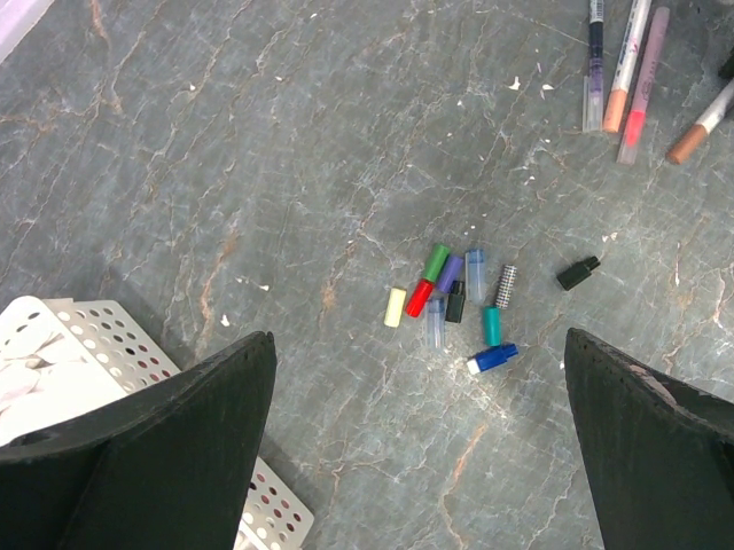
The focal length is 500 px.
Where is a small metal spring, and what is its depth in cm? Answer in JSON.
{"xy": [508, 272], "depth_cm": 39.4}
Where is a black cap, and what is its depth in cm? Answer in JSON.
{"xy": [576, 274], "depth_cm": 38.3}
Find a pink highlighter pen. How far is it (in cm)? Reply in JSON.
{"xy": [657, 34], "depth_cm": 37.2}
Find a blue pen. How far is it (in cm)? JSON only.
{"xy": [593, 105], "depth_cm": 38.1}
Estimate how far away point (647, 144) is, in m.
0.384
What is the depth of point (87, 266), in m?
0.448
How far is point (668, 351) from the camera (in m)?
0.387
